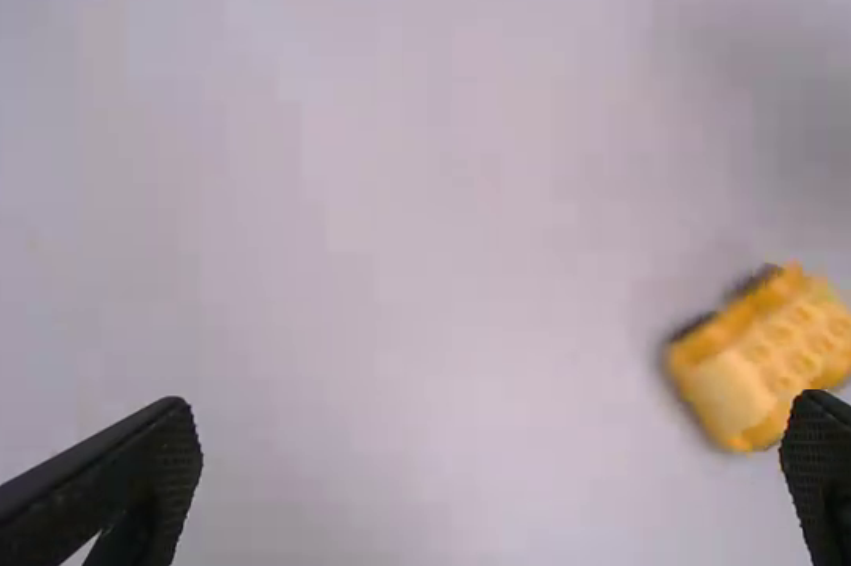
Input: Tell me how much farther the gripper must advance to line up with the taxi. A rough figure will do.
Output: 0.15 m.
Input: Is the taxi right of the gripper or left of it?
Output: Right.
